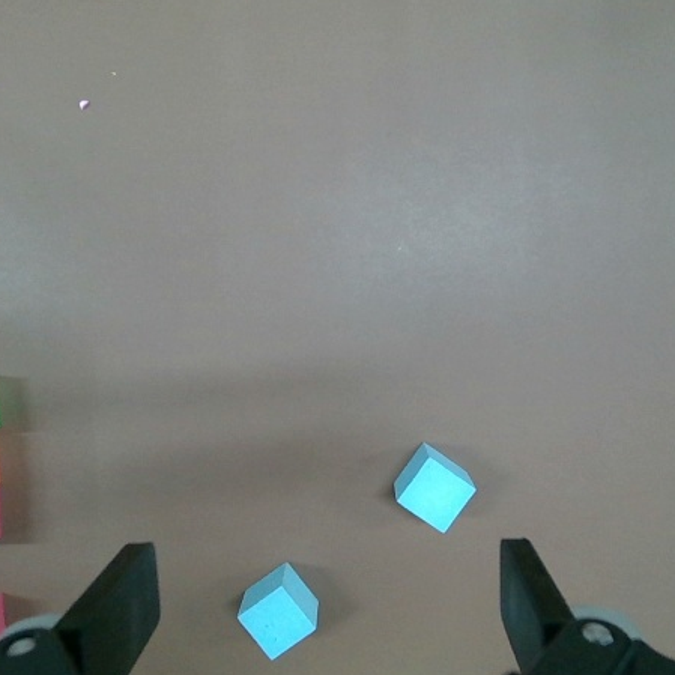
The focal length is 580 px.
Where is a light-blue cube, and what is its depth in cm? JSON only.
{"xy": [280, 608], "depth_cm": 60.4}
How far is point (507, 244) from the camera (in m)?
0.63
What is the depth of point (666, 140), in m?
0.62
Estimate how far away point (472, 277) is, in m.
0.63
